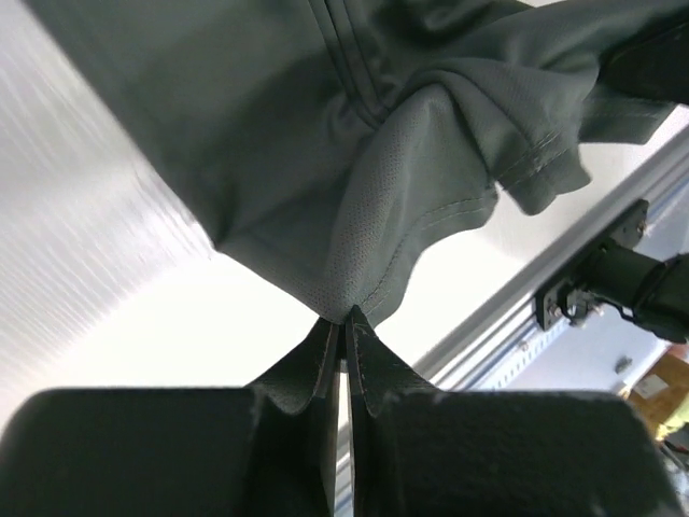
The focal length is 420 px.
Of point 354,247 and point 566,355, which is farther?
point 566,355

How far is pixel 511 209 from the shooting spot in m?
0.369

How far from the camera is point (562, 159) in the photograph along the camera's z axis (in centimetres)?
16.6

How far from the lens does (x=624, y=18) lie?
0.164m

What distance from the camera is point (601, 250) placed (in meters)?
0.469

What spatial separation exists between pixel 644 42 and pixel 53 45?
0.757 ft

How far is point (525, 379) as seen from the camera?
1.751ft

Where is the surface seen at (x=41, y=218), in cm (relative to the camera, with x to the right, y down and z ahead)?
(-13.1, -2.0, 17.9)

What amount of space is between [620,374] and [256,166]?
79.5 cm

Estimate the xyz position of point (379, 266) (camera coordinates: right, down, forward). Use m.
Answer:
(0.012, 0.000, 0.153)

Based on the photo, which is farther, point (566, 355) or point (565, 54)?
point (566, 355)

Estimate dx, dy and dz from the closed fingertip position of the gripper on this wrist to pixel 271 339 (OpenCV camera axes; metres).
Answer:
(-0.048, 0.032, 0.131)

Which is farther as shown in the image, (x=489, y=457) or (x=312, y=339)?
(x=312, y=339)

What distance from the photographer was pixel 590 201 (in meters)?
0.442

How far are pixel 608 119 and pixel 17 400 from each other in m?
0.312

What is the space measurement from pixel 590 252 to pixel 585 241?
15 mm

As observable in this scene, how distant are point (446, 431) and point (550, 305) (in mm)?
491

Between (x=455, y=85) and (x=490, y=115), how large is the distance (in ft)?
0.057

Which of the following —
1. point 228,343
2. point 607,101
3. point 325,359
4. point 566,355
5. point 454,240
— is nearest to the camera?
point 325,359

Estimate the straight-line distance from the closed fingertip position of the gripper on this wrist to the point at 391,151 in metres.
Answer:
0.061

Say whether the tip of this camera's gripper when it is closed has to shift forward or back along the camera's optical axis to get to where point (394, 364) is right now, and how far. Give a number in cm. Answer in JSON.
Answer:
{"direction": "back", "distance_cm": 5.9}

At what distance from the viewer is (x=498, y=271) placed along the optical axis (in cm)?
40.0

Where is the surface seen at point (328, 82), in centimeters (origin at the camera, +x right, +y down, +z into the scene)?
(-1.0, -9.7, 22.3)

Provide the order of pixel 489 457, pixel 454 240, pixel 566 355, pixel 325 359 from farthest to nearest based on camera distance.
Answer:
pixel 566 355, pixel 454 240, pixel 325 359, pixel 489 457

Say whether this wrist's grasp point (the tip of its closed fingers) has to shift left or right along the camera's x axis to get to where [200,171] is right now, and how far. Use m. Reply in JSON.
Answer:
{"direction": "left", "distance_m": 0.070}

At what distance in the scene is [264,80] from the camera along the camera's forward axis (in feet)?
0.668

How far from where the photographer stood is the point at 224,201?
22.0 cm
